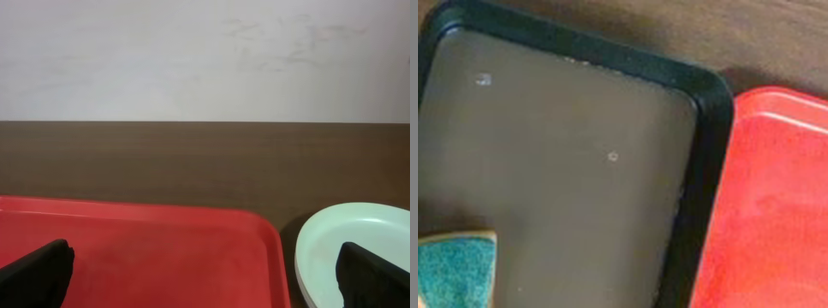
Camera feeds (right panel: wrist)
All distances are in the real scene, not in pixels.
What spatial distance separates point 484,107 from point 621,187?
0.324ft

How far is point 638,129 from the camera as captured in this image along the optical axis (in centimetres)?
40.2

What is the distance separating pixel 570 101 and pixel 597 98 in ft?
0.06

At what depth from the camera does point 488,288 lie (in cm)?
34.6

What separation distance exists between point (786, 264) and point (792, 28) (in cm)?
16.0

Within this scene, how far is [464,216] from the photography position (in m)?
0.37

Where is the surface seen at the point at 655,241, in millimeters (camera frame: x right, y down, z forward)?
(19, 55, 400)

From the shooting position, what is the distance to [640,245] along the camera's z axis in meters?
0.40

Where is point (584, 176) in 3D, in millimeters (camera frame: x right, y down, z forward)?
(-25, 14, 390)

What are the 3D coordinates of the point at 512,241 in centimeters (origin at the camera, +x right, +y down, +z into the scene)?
(-6.7, 5.3, 37.4)

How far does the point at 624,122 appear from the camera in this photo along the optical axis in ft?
1.31

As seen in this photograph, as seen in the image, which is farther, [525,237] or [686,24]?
[686,24]

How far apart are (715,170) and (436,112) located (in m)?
0.17

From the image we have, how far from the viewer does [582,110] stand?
39.3 cm

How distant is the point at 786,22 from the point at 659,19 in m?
0.09

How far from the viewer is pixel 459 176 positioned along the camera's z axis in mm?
368

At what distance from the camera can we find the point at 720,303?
0.41m

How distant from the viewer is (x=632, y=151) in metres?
0.40

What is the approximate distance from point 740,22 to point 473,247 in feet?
0.77

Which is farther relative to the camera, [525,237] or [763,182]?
[763,182]
